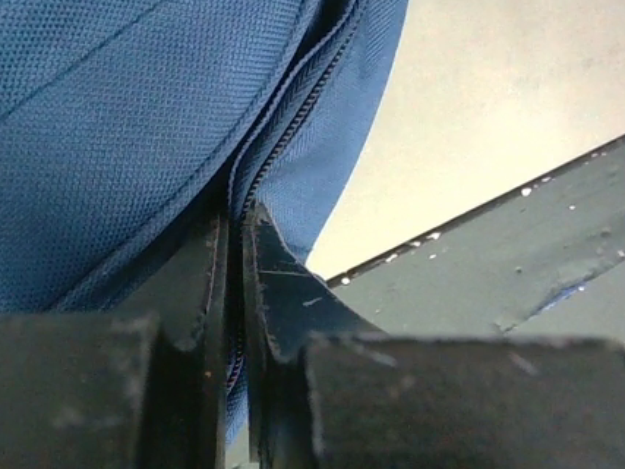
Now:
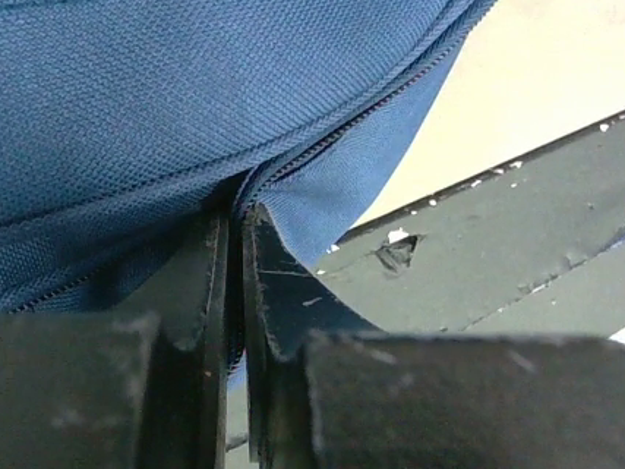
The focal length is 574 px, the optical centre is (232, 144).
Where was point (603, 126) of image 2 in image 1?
[525, 190]
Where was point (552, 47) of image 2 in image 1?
[462, 119]
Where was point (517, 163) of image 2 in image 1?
[434, 234]
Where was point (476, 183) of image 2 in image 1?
[391, 258]
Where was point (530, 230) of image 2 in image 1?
[454, 299]
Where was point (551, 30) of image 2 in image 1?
[459, 102]
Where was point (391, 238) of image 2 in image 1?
hidden
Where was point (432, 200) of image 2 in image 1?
[345, 278]
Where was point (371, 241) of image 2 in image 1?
hidden
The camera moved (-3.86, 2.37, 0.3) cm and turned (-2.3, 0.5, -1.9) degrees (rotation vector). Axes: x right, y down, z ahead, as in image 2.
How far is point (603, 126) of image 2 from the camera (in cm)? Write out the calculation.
In image 1: (525, 190)
Lens distortion: small
Corrected for the turn = (525, 190) rotated by (2.3, -0.5, 1.9) degrees = (517, 176)
Shift in x = 517 - 603 = -86 px
Pixels from centre = 517 - 232 = 285 px
Depth = (focal length * move right - pixels from centre * move ahead) / shift = (574 * (-3.86) - 285 * 0.3) / (-86) = (-2215.64 - 85.5) / (-86) = -2301.14 / (-86) = 26.8 cm
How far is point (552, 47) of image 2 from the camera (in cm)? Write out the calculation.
In image 1: (462, 119)
Lens distortion: small
Corrected for the turn = (462, 119) rotated by (2.3, -0.5, 1.9) degrees = (458, 104)
Shift in x = 458 - 552 = -94 px
Pixels from centre = 458 - 232 = 226 px
Depth = (focal length * move right - pixels from centre * move ahead) / shift = (574 * (-3.86) - 226 * 0.3) / (-94) = (-2215.64 - 67.8) / (-94) = -2283.44 / (-94) = 24.3 cm
